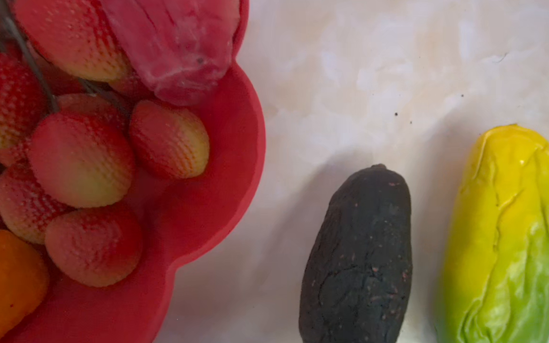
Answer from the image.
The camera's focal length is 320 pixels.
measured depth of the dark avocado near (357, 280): 124 millimeters
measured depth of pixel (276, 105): 197 millimeters
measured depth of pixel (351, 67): 193 millimeters
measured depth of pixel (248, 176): 139 millimeters
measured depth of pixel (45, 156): 142 millimeters
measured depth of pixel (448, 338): 125 millimeters
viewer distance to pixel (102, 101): 179 millimeters
